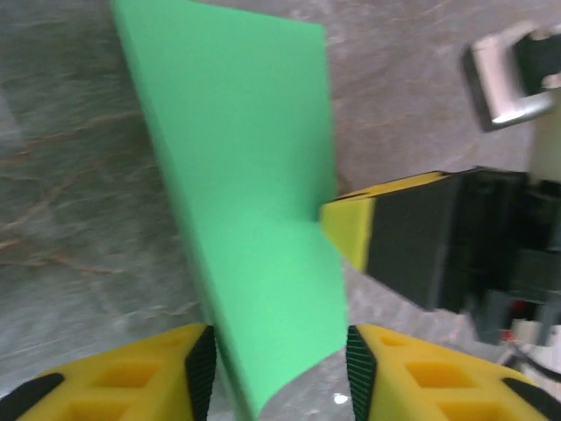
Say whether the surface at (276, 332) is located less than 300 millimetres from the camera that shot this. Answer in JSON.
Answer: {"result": true}
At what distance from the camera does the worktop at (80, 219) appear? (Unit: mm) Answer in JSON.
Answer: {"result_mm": 120}
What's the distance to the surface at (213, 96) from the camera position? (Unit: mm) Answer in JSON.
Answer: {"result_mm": 144}
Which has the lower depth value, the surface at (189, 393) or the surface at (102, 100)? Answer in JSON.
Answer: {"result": "surface at (189, 393)"}
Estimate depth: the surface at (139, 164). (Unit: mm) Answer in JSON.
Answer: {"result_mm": 131}
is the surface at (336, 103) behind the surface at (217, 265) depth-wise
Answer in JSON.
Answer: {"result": true}
